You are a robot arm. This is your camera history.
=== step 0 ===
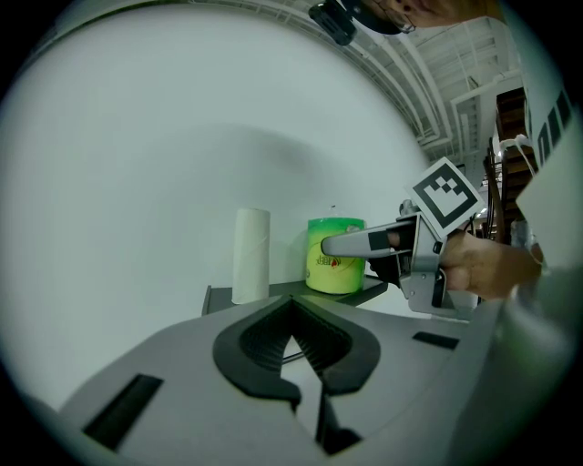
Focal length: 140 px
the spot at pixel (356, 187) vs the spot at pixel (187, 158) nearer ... the spot at pixel (187, 158)
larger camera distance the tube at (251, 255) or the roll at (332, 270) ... the roll
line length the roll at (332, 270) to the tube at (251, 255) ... 4 inches
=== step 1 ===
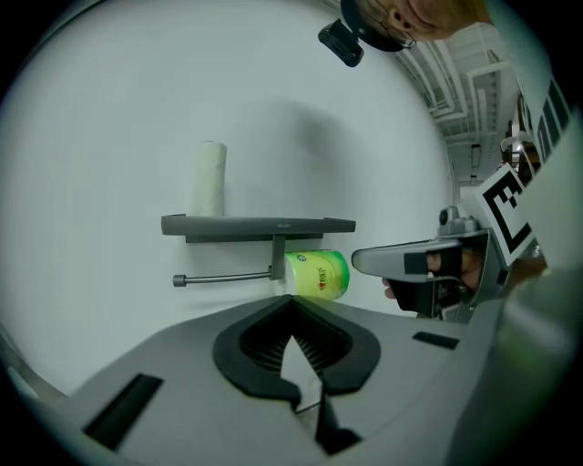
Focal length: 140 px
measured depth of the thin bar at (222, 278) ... 7 inches
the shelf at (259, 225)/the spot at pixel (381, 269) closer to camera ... the spot at pixel (381, 269)
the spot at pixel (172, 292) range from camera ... 8 inches
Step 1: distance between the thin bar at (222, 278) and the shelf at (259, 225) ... 3 inches
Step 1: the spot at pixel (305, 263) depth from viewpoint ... 7 inches
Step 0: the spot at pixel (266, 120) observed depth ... 9 inches
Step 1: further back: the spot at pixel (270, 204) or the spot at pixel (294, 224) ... the spot at pixel (270, 204)
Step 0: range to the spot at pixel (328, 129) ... 12 inches
